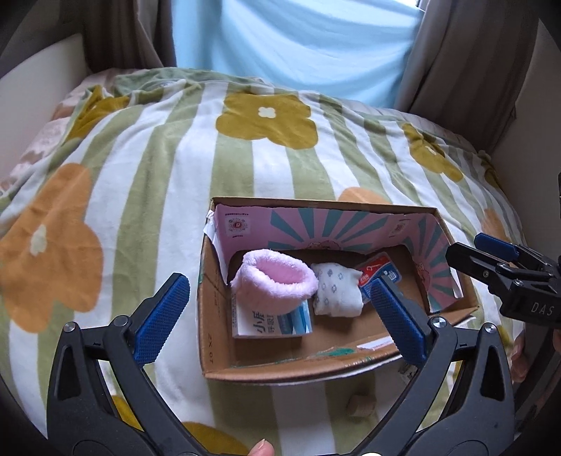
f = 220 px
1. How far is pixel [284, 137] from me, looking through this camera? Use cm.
45.9 cm
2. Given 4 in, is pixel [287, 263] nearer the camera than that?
No
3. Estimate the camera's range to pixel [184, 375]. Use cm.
17.9 cm
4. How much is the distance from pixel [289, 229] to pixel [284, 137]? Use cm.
27.5 cm
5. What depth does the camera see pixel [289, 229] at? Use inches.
10.2 in
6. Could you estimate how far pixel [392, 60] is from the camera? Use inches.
28.7 in
